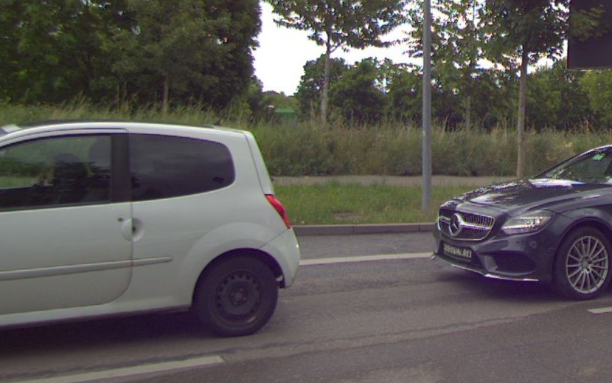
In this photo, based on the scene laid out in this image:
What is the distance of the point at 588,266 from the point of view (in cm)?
632

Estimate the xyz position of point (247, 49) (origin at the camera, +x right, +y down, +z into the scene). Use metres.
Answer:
(-1.88, -4.50, 24.49)

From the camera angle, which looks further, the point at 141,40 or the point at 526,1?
the point at 141,40

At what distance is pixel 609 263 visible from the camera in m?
6.45

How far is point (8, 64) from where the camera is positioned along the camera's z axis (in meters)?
22.0

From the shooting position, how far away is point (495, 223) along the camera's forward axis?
21.3 feet

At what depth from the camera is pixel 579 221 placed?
6.33m

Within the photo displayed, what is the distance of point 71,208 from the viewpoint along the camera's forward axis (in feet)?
16.3

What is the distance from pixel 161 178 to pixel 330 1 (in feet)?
43.1

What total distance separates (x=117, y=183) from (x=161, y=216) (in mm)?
356

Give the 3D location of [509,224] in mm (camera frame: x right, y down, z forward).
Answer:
(1871, 304, 6514)

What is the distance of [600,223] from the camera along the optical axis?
21.2 feet

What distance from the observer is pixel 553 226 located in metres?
6.18

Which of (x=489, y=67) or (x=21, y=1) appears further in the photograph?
(x=489, y=67)

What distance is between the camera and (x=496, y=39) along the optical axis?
12.9 m

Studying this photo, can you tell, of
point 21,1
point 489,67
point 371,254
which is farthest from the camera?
point 489,67

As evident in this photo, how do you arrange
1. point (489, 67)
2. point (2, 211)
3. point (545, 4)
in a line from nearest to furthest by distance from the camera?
1. point (2, 211)
2. point (545, 4)
3. point (489, 67)

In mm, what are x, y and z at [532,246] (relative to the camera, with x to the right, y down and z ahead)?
(1961, 473, 6124)

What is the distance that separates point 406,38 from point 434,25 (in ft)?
3.95

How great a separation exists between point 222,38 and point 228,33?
26 cm

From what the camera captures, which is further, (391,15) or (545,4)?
(391,15)

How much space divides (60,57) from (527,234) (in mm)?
17933

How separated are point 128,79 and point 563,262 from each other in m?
17.7
